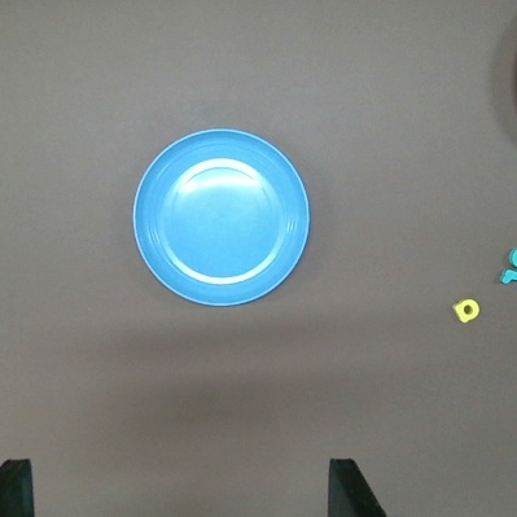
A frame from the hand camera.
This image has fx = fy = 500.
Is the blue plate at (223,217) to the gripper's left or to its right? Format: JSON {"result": "right"}
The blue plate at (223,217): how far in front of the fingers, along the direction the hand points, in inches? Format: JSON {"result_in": 16.9}
